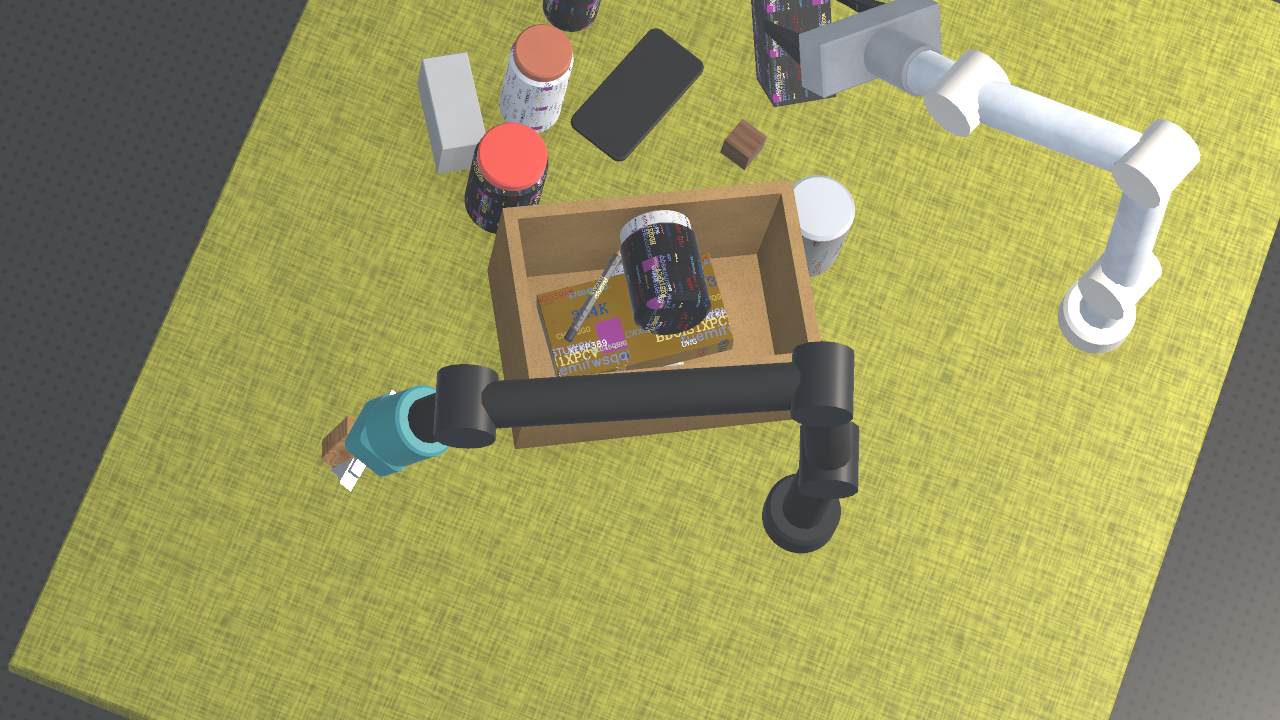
What distance separates the pencil seen at <593, 297> from the jar seen at <505, 173> in feet?
=> 0.5 feet
Can you tell how far the can seen at <823, 219> is from the camera in feet?
=> 14.4 feet
Camera distance of the spot at <646, 200> in feet?
=> 14.1 feet
Compute the depth of the spot at <1183, 160> in camera coordinates. I need it in feet.
=> 13.6 feet
Calculate the distance from the can seen at <823, 219> to the spot at <646, 200>. I need it in feet.
=> 0.7 feet
Quick one: depth of the pencil seen at <593, 297> in feet?
=> 14.2 feet
Straight-line distance, the spot at <497, 269> to the spot at <1183, 160> in feet?
=> 2.4 feet
How far does the jar seen at <505, 173> lie from the point of view of this shot in feet?
=> 14.3 feet
